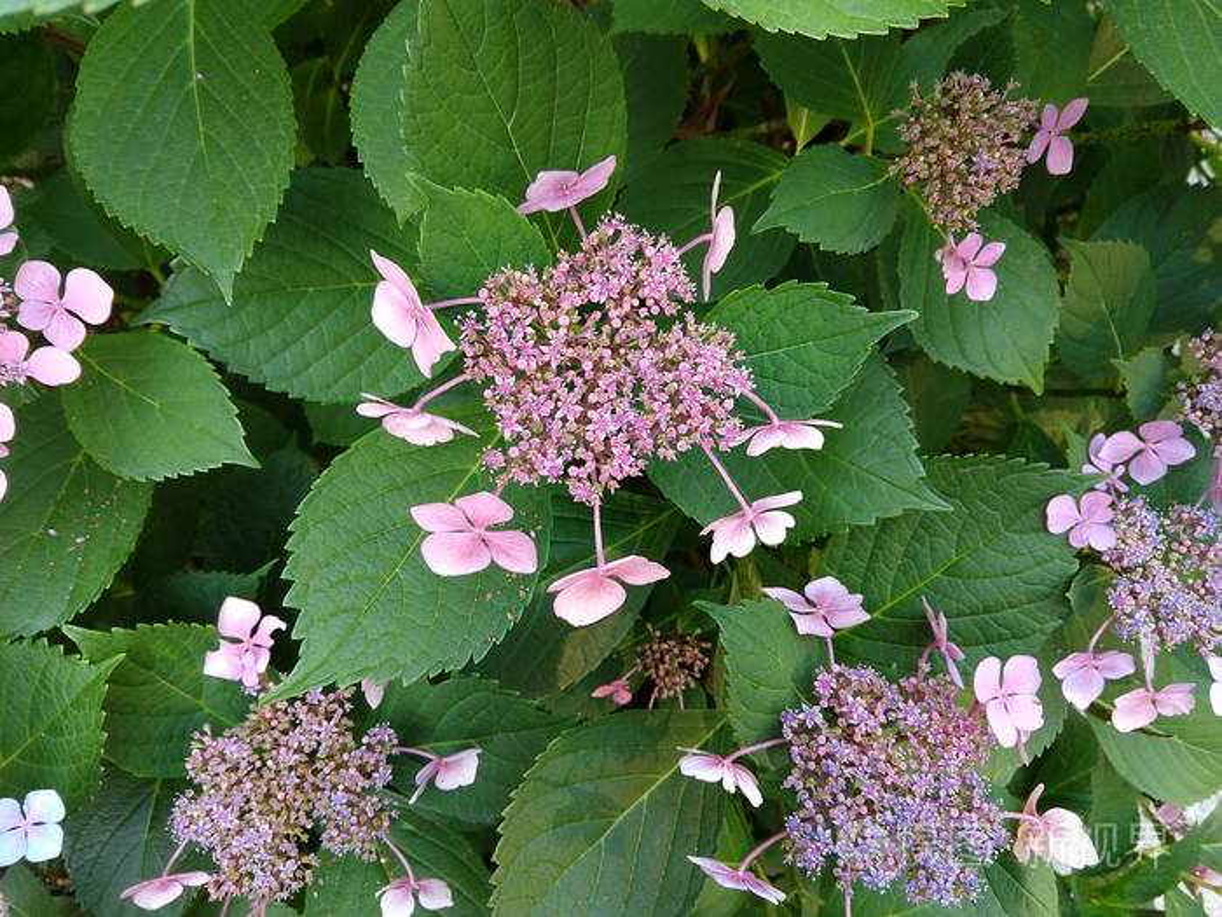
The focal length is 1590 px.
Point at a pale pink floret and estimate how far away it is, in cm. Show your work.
Position in the image: (601, 589)
Endpoints: (552, 608), (660, 565)
Apparent span = √((660 - 552)² + (608 - 565)²) = 116 px
Actual span ≈ 3.0 cm
Distance from the camera = focal length · actual span / apparent span = 1590 · 3.0 / 116 = 41.1 cm
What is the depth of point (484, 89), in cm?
42.0
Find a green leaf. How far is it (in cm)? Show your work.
Position in the image: (390, 570)
Endpoints: (327, 682), (480, 413)
Apparent span = √((480 - 327)² + (682 - 413)²) = 309 px
Actual span ≈ 8.1 cm
Distance from the camera = focal length · actual span / apparent span = 1590 · 8.1 / 309 = 41.7 cm
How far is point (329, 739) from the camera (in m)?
0.459
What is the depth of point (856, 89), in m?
0.501
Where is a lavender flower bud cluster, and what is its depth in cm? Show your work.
Position in the image: (601, 365)
Endpoints: (475, 379), (734, 341)
Apparent span = √((734 - 475)² + (379 - 341)²) = 262 px
Actual span ≈ 6.6 cm
Distance from the camera = focal length · actual span / apparent span = 1590 · 6.6 / 262 = 40.1 cm
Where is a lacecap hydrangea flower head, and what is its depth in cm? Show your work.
Position in the image: (585, 392)
Endpoints: (550, 172), (620, 605)
Apparent span = √((620 - 550)² + (605 - 172)²) = 439 px
Actual span ≈ 11.1 cm
Distance from the camera = focal length · actual span / apparent span = 1590 · 11.1 / 439 = 40.2 cm
